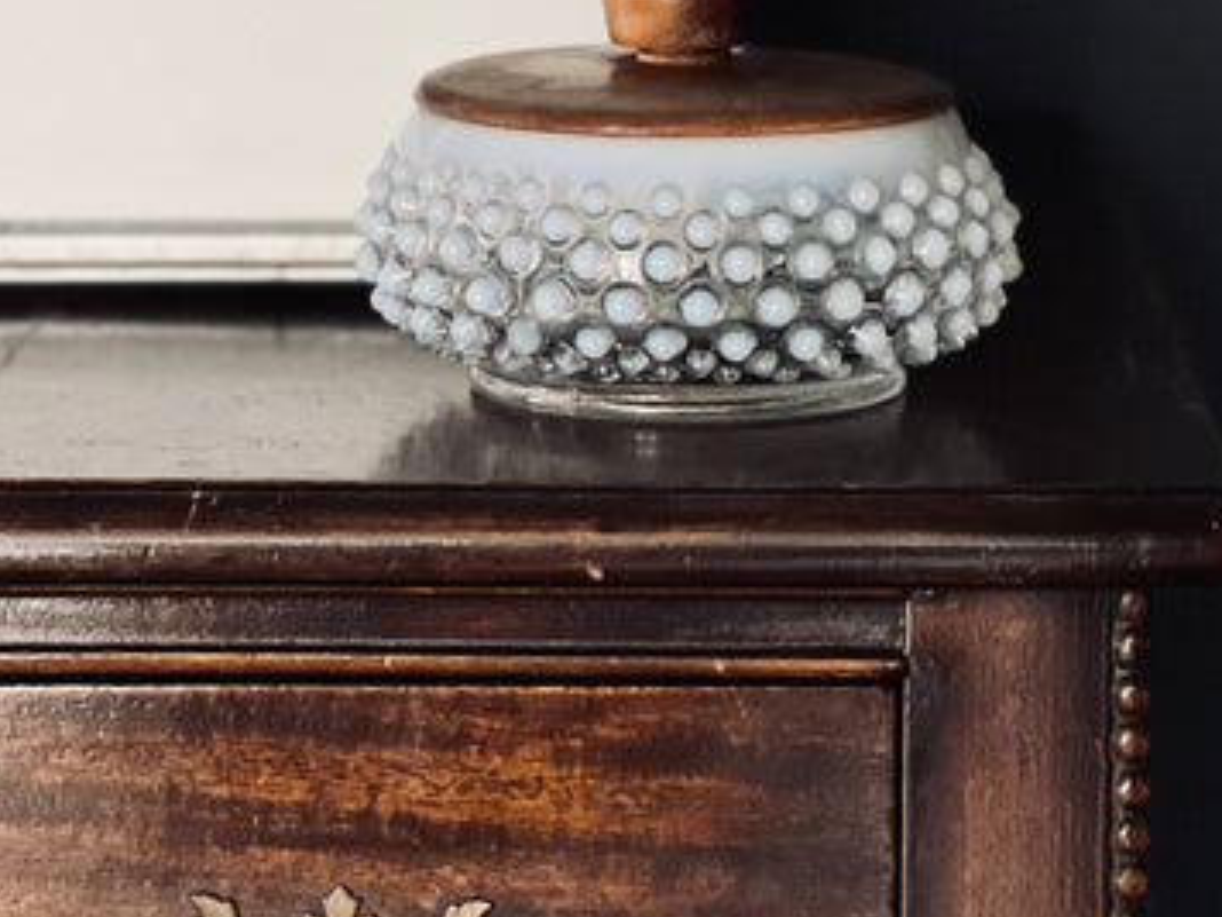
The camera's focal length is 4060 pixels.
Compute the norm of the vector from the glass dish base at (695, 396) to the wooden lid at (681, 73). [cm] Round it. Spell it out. Seven centimetres.
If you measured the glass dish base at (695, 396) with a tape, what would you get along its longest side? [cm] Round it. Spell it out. Nine centimetres.
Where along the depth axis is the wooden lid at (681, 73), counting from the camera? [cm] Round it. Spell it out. Ninety centimetres.
